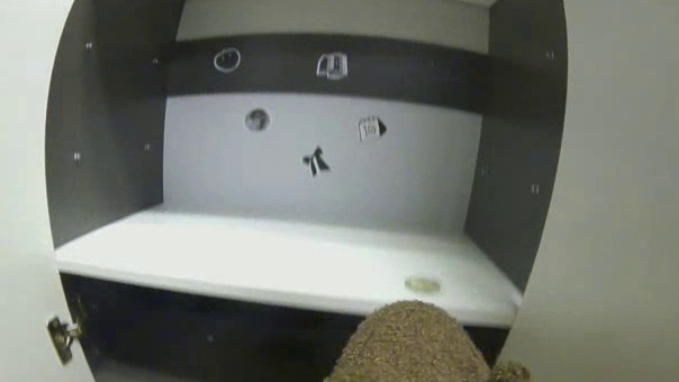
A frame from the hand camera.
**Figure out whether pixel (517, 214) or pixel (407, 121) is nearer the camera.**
Pixel (517, 214), by the look of it.

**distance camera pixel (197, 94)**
Estimated at 53.2 centimetres.

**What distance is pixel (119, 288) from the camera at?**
I'd estimate 40.3 centimetres.

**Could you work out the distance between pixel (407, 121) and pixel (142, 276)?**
Looks like 42.0 centimetres.

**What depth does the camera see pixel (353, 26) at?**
50.6 centimetres from the camera.

